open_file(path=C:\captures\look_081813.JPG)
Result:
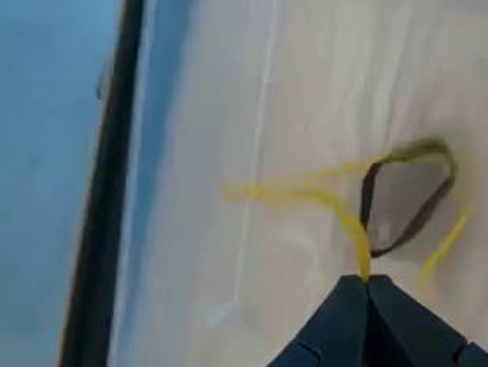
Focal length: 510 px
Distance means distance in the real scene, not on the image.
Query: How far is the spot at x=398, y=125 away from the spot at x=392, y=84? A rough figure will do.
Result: roughly 17 mm
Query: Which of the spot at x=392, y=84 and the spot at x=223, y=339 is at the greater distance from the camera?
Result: the spot at x=223, y=339
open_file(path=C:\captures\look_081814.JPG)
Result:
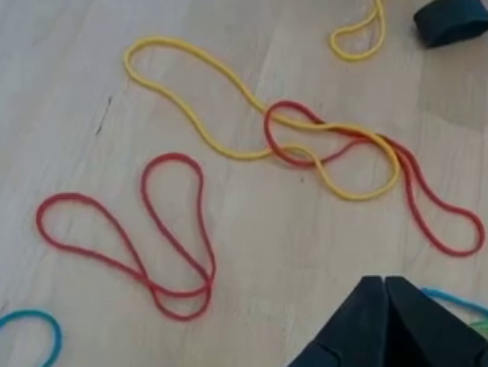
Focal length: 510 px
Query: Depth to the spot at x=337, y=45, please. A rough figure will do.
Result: roughly 305 mm
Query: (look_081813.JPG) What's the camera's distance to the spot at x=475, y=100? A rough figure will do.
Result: roughly 193 mm
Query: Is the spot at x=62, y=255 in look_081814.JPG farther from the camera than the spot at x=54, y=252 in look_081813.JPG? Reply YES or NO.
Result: NO
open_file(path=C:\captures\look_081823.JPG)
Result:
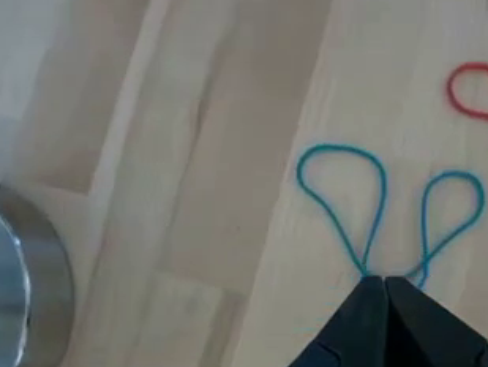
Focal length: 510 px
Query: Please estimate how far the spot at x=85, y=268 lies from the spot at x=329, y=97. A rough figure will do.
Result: roughly 145 mm
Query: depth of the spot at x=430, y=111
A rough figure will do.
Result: roughly 234 mm
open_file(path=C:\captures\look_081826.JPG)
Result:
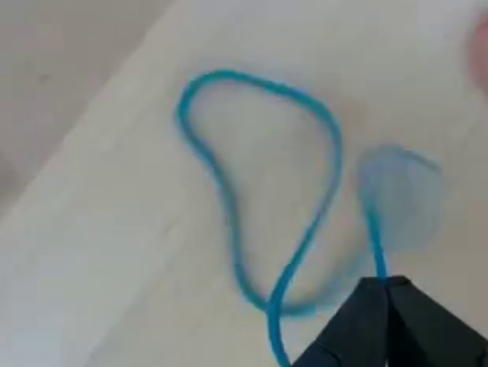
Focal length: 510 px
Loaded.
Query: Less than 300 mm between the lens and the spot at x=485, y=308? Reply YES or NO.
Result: YES
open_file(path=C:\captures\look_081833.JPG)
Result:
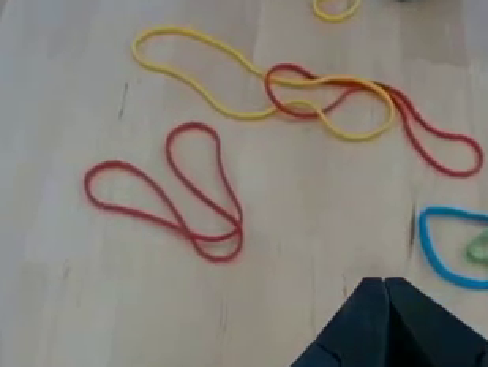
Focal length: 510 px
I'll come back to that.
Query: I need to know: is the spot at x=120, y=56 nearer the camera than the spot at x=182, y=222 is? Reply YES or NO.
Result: NO
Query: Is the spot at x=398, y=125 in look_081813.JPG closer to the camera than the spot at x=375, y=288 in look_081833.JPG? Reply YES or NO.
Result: NO
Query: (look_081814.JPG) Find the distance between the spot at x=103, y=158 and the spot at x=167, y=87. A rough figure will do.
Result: roughly 51 mm
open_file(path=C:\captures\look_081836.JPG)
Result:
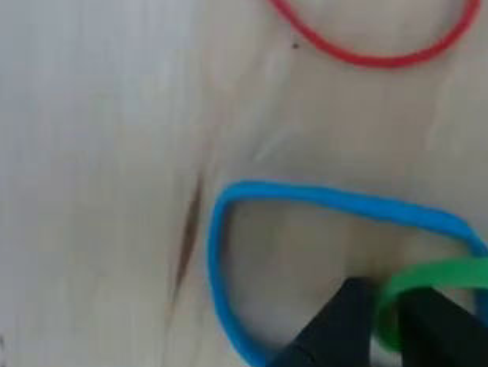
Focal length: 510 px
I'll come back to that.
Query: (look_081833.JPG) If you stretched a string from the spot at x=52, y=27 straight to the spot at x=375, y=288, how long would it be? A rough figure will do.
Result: roughly 271 mm
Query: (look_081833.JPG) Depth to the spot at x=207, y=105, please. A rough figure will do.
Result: roughly 294 mm
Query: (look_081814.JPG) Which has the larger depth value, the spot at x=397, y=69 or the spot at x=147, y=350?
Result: the spot at x=397, y=69
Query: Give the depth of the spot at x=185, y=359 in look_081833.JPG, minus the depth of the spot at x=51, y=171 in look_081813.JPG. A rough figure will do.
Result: -45 mm
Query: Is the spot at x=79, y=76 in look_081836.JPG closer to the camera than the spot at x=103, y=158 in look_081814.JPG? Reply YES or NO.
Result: YES
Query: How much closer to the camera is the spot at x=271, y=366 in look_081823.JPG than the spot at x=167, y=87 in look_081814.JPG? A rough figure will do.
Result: 44 mm
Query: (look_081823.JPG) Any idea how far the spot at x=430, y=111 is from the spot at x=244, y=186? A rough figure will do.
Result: roughly 96 mm
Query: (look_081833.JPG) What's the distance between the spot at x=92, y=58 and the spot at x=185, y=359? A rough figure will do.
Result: roughly 174 mm
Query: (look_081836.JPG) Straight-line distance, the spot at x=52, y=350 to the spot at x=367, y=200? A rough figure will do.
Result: roughly 66 mm
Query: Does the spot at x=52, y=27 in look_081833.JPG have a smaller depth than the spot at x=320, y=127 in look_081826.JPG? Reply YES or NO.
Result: NO
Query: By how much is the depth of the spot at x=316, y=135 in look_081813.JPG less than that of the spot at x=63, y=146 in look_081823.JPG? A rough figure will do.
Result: 56 mm
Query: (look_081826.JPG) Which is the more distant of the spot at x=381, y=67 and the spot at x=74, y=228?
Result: the spot at x=74, y=228
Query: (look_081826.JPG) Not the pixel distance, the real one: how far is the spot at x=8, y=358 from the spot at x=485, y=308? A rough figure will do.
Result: roughly 146 mm
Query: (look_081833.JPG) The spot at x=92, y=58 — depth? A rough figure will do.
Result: roughly 302 mm
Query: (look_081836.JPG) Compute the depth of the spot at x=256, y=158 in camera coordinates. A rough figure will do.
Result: roughly 88 mm
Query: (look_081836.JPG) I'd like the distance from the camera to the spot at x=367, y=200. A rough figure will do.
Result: roughly 85 mm
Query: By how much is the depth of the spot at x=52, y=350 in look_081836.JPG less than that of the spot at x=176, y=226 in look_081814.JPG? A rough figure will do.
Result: 142 mm
